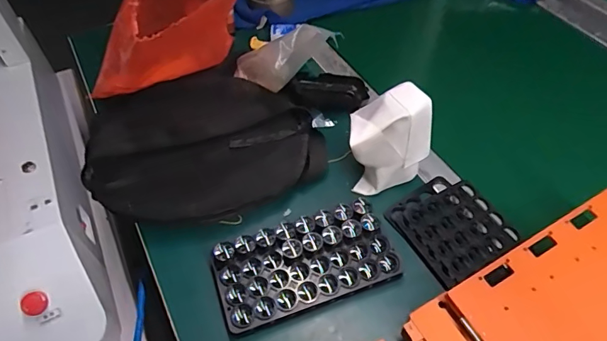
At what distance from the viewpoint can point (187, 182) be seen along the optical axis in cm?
54.1

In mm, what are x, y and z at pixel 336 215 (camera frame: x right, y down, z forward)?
(38, 51, 491)

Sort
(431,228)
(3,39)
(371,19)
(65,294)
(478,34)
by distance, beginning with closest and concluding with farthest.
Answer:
(431,228) → (65,294) → (3,39) → (371,19) → (478,34)

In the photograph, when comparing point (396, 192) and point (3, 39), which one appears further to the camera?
point (3, 39)

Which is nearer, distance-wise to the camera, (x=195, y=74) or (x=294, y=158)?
(x=294, y=158)

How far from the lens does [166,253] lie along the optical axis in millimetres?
503

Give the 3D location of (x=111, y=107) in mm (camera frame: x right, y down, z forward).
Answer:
(-287, -94, 645)

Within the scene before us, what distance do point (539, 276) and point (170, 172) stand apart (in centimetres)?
43.1

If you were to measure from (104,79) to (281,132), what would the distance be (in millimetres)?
274

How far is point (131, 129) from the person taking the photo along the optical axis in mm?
572

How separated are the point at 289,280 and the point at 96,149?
0.298 metres

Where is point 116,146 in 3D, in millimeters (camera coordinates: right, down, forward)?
(-240, -31, 553)

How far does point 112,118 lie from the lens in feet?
2.021

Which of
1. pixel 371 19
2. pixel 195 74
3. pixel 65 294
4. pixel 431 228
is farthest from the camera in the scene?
pixel 371 19

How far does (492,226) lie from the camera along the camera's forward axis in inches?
19.80

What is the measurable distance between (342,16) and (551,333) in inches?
24.02

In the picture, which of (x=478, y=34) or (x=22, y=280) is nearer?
(x=22, y=280)

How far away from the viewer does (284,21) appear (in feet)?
2.462

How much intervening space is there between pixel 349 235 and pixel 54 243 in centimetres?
37.8

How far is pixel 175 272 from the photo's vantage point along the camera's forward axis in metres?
0.494

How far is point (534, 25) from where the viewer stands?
860 millimetres

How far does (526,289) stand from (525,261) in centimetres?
2.9

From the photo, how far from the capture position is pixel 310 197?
0.554 m
